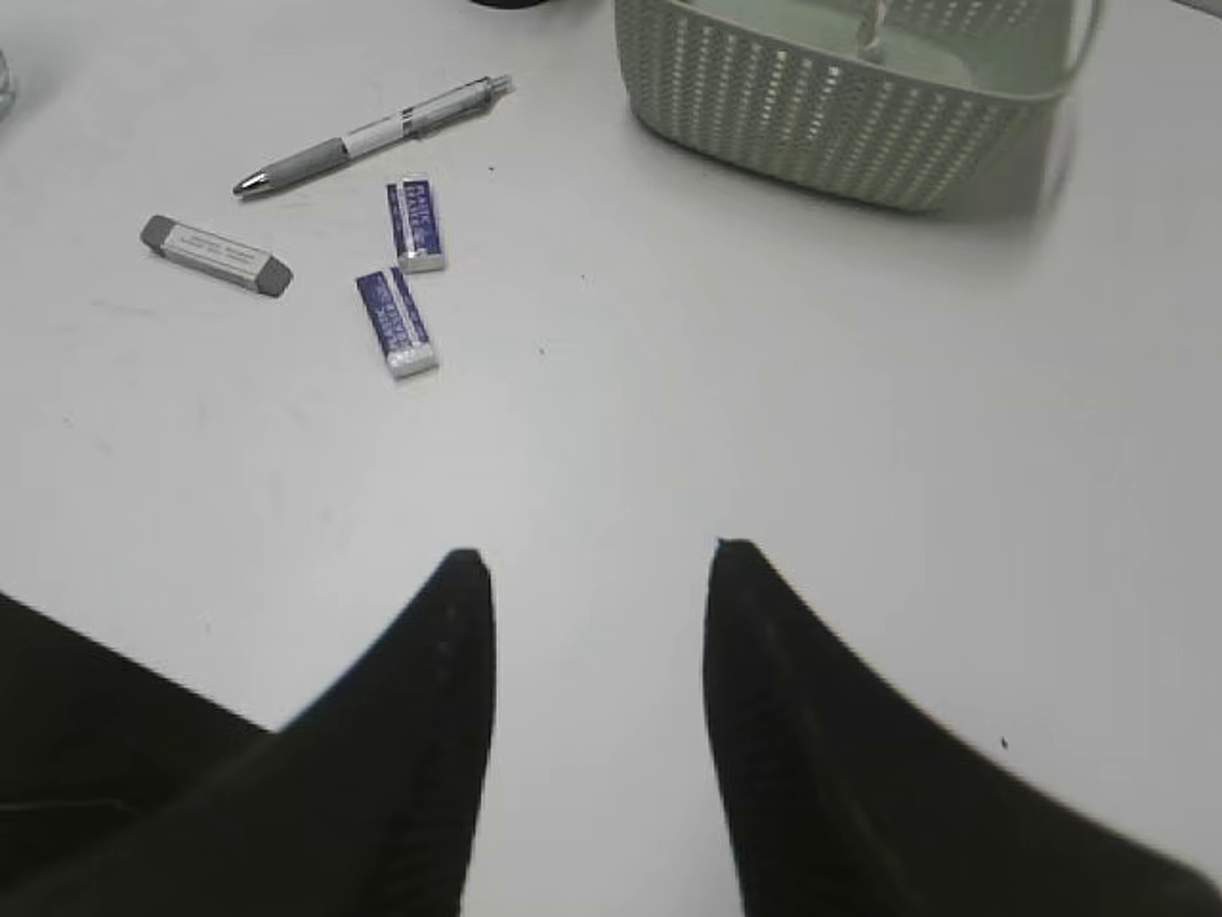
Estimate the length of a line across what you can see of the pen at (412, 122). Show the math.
True size ≈ 14.6 cm
Edge pixels: (233, 193), (510, 84)
Size in pixels = √((510 − 233)² + (193 − 84)²) = 298 px
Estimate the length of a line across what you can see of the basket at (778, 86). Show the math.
True size ≈ 18.8 cm
Edge pixels: (631, 105), (1054, 105)
Size in pixels = 1054 − 631 = 423 px
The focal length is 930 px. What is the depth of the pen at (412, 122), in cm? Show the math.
Depth = focal length × true size ÷ size in pixels = 930 × 14.6 ÷ 298 = 45.6 cm
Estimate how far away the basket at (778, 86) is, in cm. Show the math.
Depth = focal length × true size ÷ size in pixels = 930 × 18.8 ÷ 423 = 41.3 cm
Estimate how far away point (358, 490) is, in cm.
37.7
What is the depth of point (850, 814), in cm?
6.6
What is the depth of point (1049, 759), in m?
0.351
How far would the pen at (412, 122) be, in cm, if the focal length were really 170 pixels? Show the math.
Depth = focal length × true size ÷ size in pixels = 170 × 14.6 ÷ 298 = 8.3 cm
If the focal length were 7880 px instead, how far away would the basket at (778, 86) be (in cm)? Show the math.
Depth = focal length × true size ÷ size in pixels = 7880 × 18.8 ÷ 423 = 350.2 cm
